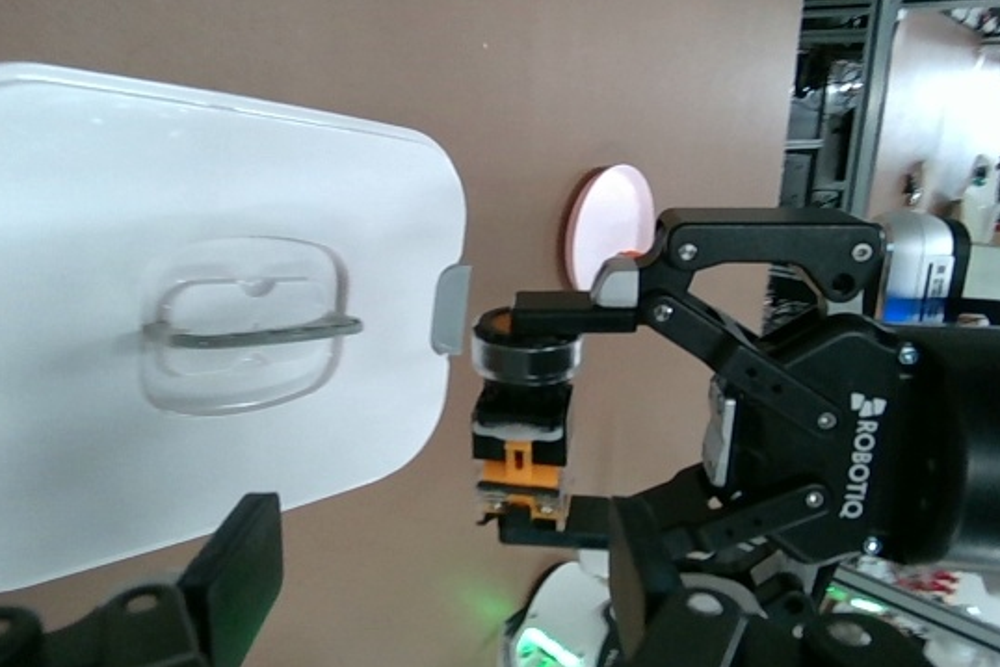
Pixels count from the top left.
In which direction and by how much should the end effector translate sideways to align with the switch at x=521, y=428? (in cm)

right by 1.9 centimetres

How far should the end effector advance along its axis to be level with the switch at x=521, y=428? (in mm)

45 millimetres

